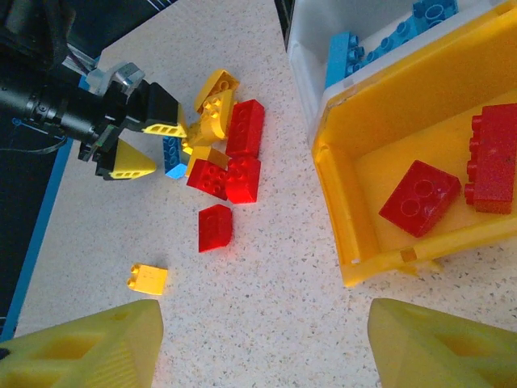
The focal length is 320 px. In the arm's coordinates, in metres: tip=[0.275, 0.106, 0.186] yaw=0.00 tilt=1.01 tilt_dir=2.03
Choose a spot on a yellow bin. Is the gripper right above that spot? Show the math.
Yellow bin: pixel (347, 162)
Going straight down, the gripper lands at: (406, 322)
Offset right in the picture ≈ -0.021 m
Offset up in the picture ≈ 0.128 m
Picture right, in the arm's axes = (cos(yaw), sin(yaw)) = (cos(0.00), sin(0.00)) = (1.000, 0.000)
Picture up, in the arm's axes = (-sin(yaw), cos(yaw)) = (0.000, 1.000)
Move = offset right × picture right + offset up × picture up = -0.021 × (1.000, 0.000) + 0.128 × (0.000, 1.000) = (-0.021, 0.128) m
Target = tip + move = (0.275, 0.106) + (-0.021, 0.128) = (0.254, 0.234) m
Length of the move = √((-0.021)² + 0.128²) = 0.130 m
Lined up (within 0.02 m)? 0.130 ≥ 0.02, so no
